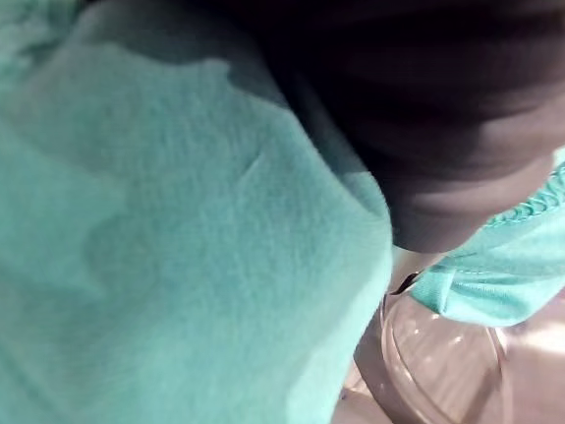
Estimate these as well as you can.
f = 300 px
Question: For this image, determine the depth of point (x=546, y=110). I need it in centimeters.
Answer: The z-distance from the camera to point (x=546, y=110) is 4.9 cm.

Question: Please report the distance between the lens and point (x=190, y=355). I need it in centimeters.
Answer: Looking through the camera, point (x=190, y=355) is about 4.6 cm away.

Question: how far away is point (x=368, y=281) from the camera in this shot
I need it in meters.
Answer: The range from the camera to point (x=368, y=281) is 0.052 m.

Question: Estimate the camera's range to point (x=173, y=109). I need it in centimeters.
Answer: From the lens, point (x=173, y=109) is about 4.7 cm away.

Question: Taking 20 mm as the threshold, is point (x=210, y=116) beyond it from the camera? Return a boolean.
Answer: True

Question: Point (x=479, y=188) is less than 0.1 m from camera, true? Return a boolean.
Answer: True

